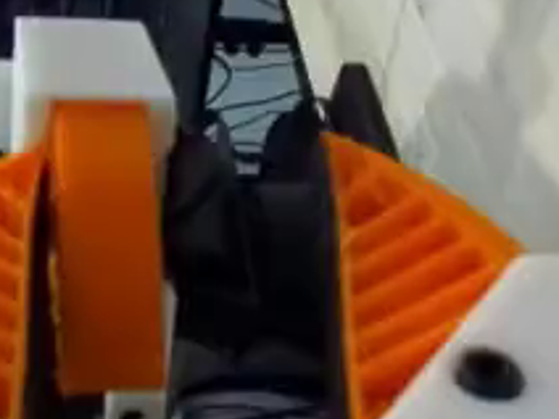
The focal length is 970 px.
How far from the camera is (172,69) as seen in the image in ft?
3.493

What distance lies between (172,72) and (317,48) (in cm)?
51.7

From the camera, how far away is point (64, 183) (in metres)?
0.187

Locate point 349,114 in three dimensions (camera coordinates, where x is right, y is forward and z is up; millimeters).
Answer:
(34, 486, 48)

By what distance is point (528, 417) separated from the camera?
0.384 feet

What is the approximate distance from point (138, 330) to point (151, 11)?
0.936m

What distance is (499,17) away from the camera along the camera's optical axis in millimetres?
366

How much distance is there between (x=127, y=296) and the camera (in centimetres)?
18.9

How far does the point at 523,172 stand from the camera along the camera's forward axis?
1.156 feet

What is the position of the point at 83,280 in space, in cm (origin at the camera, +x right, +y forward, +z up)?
(-3.8, 18.7, -1.4)

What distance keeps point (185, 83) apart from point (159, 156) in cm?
86.4

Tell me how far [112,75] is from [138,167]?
0.86 inches

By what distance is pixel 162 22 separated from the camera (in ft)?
3.477

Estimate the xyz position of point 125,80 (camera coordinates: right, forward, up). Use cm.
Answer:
(-3.2, 19.8, 2.7)

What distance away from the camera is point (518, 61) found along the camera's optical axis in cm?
35.5

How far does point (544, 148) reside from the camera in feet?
1.112
